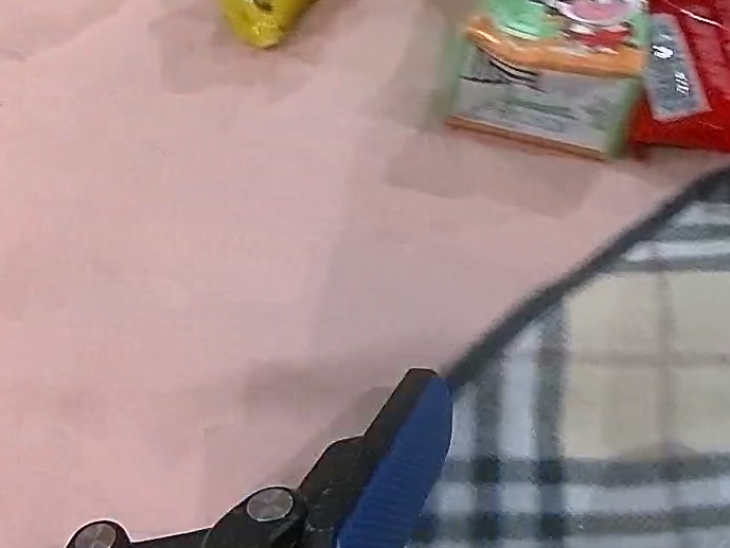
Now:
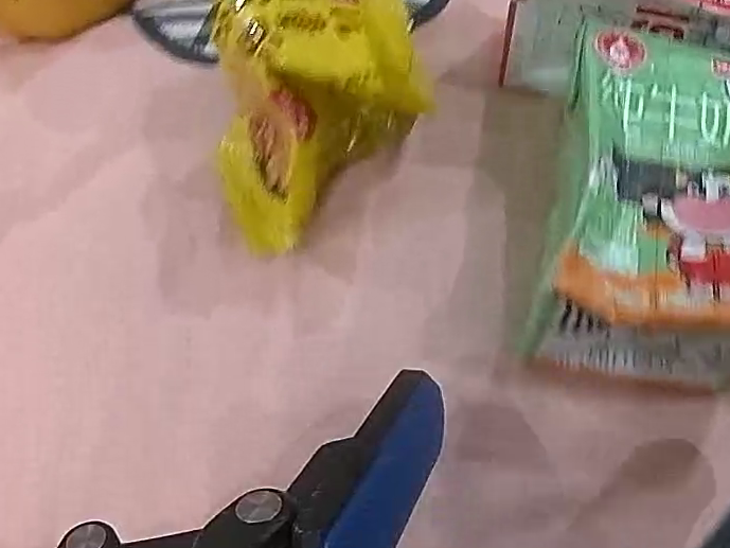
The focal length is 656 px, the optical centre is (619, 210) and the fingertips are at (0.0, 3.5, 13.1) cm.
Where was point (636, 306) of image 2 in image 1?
[527, 52]
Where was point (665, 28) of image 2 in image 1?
out of view
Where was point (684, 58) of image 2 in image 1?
out of view
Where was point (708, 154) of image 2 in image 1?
out of view
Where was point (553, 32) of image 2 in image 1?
out of view
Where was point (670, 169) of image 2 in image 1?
out of view
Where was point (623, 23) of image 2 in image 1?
out of view
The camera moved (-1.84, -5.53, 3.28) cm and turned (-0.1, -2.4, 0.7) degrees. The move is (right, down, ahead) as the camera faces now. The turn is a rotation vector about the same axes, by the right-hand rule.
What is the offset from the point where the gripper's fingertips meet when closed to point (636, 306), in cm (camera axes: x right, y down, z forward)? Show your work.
In image 1: (527, 52)
Lens distortion: small
Without the rotation = (527, 52) rotated by (0.1, 2.4, -0.7) degrees = (553, 53)
Disparity in y = 53 - 306 = -253 px
Pixels from centre = 53 - 210 = -157 px
Depth = (focal length * move down - pixels from centre * move ahead) / disparity = (656 * (-5.53) - (-157) * 3.28) / (-253) = (-3627.68 - (-514.96)) / (-253) = -3112.72 / (-253) = 12.3 cm
Right of the camera = (x - centre x) * depth / focal length = (636 - 619) * 12.3 / 656 = 0.3 cm
Down from the camera = (y - centre y) * depth / focal length = (306 - 210) * 12.3 / 656 = 1.8 cm
Offset = (right, down, depth) - fingertips = (0.3, 1.8, 12.3) - (0.0, 3.5, 13.1) = (0.3, -1.7, -0.8) cm
If I closed now, would that point be between the fingertips? no
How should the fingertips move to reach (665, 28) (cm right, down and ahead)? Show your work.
In image 1: out of view, so can't triangulate
Depth by eye ≈ 17.4 cm
Right of the camera ≈ 1.3 cm
Down from the camera ≈ -5.0 cm
Offset = (right, down, depth) - fingertips = (1.3, -5.0, 17.4) - (0.0, 3.5, 13.1) = (1.3, -8.5, 4.3) cm
If I closed now, would that point be between the fingertips? no
